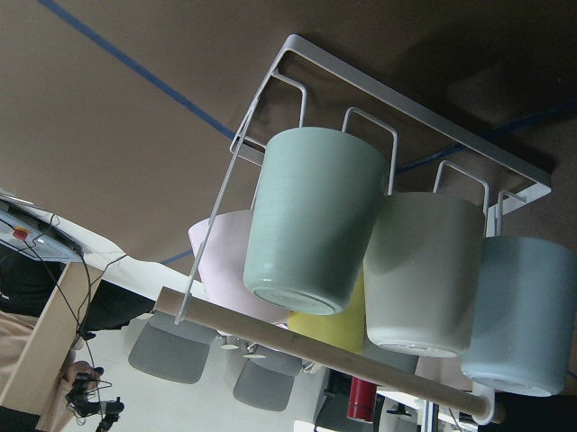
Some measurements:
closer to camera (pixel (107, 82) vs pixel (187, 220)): pixel (107, 82)
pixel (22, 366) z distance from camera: 108.7 centimetres
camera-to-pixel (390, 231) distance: 24.3 centimetres
